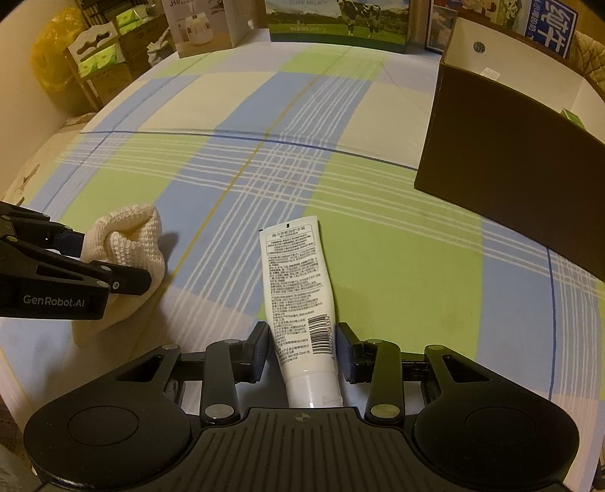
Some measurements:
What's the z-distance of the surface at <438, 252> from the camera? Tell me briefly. Approximately 19.2 cm.
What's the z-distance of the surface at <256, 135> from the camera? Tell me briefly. Approximately 28.0 cm.
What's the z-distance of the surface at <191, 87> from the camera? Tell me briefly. Approximately 37.1 cm.
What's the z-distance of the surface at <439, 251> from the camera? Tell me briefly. Approximately 19.3 cm.
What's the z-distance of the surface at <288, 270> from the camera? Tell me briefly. Approximately 16.9 cm.
